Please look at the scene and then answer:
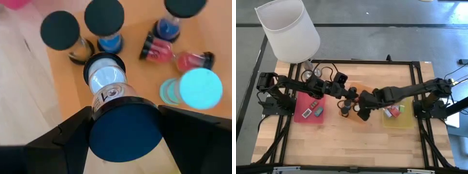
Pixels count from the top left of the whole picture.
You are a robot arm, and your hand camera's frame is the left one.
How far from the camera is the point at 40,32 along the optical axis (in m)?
0.178

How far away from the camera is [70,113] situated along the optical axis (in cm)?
27.2

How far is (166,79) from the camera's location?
266mm

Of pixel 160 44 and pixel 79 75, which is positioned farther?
pixel 79 75

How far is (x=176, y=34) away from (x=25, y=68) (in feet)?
0.880

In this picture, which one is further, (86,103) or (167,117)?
(86,103)

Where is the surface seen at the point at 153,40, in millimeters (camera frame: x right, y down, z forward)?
(55, -68, 230)

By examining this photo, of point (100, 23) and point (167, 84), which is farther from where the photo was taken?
point (167, 84)

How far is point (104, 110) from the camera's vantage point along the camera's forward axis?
8.2 cm

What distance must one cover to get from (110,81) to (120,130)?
0.045 m

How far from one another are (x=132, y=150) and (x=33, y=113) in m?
0.239

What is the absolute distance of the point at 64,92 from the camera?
27.4cm

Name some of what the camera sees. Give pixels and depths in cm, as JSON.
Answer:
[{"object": "black-capped bottle", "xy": [112, 104], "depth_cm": 8.4}]

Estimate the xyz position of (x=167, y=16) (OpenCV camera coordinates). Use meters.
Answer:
(0.065, -0.089, 0.198)

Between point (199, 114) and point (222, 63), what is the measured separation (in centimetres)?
23.7

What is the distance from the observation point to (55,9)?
28.5 centimetres

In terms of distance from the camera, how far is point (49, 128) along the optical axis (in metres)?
0.272

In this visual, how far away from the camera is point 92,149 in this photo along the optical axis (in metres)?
0.089
